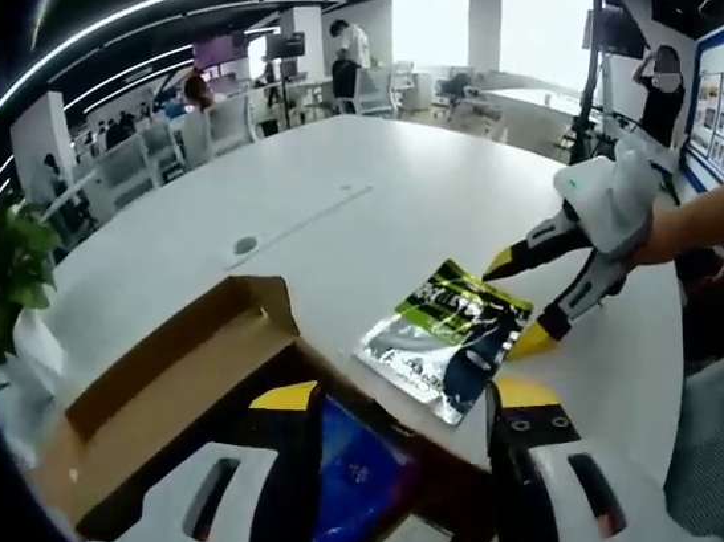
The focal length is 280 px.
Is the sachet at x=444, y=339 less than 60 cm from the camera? Yes.
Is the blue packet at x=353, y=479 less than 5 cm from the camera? No.
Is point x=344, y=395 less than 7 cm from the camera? No.
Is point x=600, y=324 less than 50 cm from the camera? Yes.
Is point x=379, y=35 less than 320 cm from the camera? No.
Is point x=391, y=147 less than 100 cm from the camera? Yes.
